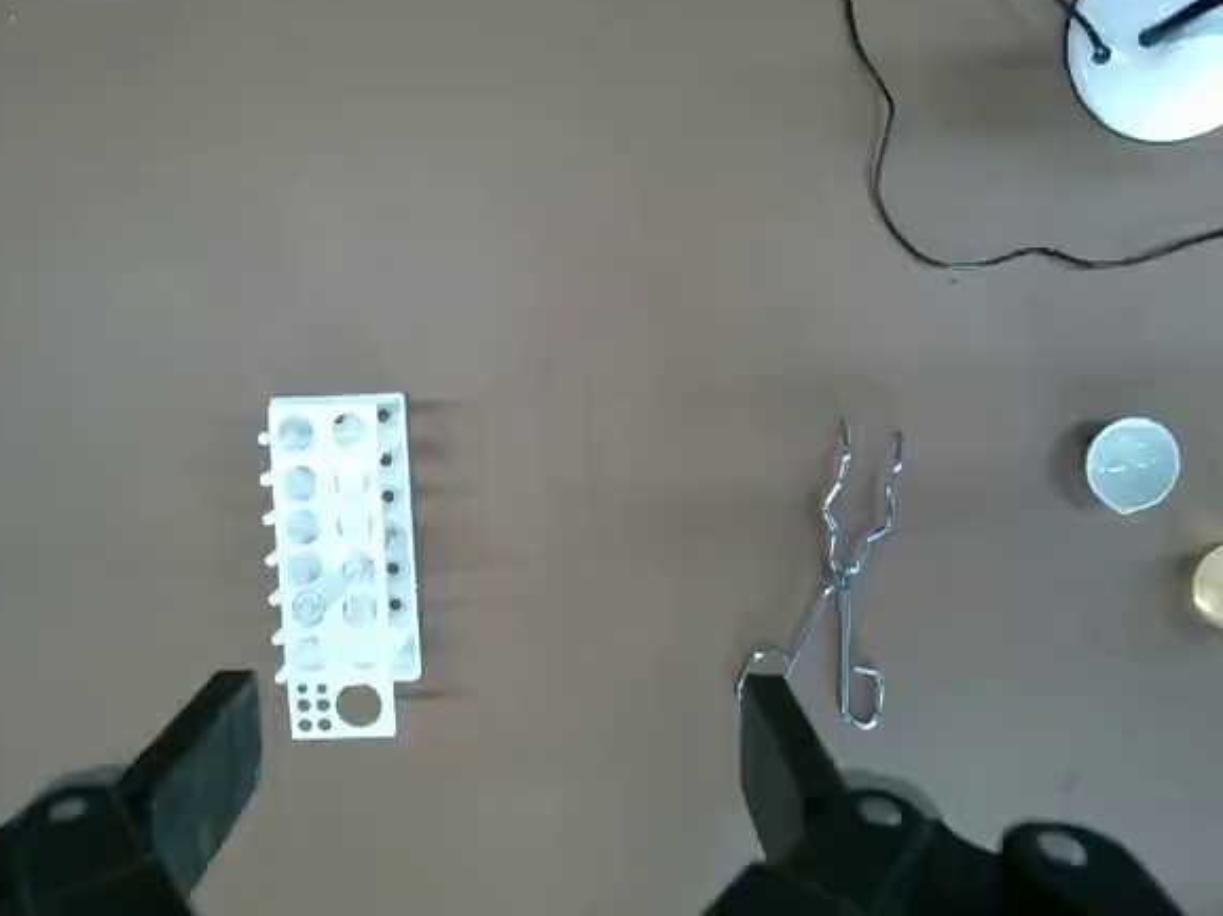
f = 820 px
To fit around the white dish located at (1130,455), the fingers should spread 6.7 centimetres.
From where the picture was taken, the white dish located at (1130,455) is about 58.2 centimetres away.
